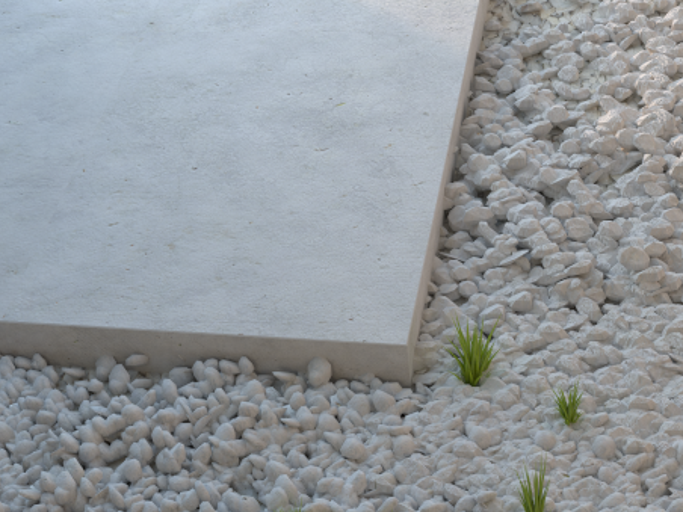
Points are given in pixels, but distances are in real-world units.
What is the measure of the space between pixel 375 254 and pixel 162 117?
0.68 m

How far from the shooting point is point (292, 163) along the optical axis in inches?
109

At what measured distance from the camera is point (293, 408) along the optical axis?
2333mm

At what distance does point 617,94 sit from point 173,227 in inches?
40.2

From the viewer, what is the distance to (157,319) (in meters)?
2.45

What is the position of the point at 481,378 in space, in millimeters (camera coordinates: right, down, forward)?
(246, 217, 2372)

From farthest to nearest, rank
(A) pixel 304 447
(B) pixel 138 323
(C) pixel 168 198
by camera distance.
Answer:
1. (C) pixel 168 198
2. (B) pixel 138 323
3. (A) pixel 304 447

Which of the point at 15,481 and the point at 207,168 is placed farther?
the point at 207,168

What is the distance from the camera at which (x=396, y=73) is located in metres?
2.96

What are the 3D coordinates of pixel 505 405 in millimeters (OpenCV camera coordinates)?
(281, 258, 2305)

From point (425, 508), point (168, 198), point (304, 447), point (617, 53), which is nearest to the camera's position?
point (425, 508)

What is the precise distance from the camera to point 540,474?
6.61ft

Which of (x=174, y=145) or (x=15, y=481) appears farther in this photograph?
(x=174, y=145)

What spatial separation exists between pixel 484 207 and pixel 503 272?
162mm

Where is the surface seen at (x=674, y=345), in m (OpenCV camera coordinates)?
(0.58, 0.16, 2.39)

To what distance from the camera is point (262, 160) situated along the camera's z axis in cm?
278

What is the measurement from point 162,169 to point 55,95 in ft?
1.37

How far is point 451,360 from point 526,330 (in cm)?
15

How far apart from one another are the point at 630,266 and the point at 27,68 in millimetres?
1482

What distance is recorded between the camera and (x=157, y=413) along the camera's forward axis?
2.32m

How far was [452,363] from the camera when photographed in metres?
2.40

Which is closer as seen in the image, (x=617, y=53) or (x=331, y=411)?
(x=331, y=411)

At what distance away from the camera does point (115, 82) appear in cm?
306
